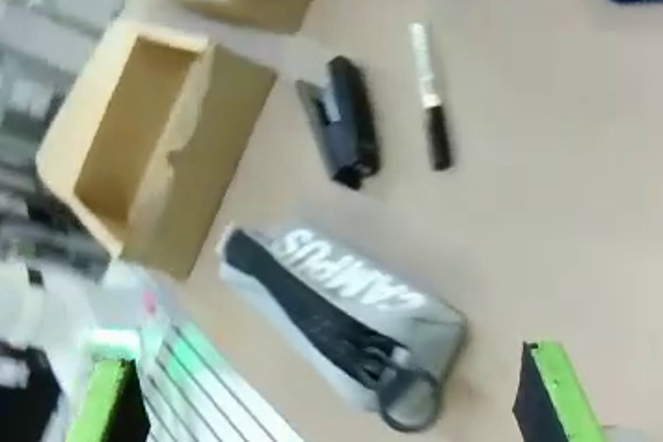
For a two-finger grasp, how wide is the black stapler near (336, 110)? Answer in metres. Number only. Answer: 0.052
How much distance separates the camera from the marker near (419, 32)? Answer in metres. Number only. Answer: 0.554
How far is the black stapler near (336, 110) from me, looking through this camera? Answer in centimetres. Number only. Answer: 56.8
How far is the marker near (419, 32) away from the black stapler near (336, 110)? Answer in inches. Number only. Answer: 3.8
